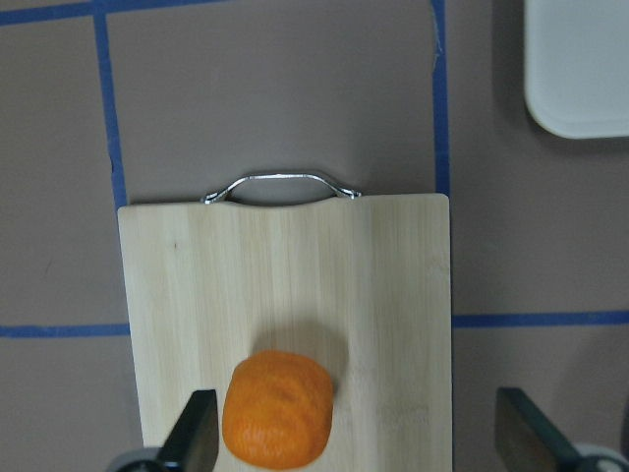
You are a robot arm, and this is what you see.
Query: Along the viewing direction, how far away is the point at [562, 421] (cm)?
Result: 33.7
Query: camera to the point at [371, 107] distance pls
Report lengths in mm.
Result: 312
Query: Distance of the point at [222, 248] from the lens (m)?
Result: 0.319
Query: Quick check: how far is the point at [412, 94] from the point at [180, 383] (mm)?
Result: 268
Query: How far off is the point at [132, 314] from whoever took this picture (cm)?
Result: 33.6
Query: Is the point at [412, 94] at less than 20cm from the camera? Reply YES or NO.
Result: NO
